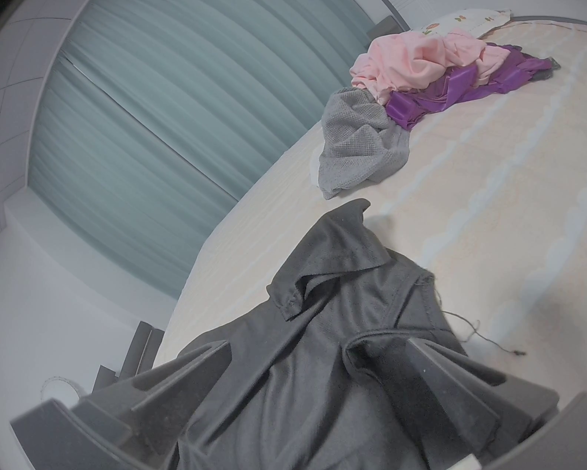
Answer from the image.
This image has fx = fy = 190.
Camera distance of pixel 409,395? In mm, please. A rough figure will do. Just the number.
77
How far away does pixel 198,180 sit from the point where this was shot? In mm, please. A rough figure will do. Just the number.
1446
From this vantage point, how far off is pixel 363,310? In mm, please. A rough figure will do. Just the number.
140
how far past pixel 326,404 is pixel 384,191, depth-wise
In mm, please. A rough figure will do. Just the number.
106
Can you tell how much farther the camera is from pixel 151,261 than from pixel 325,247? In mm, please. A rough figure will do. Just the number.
1693
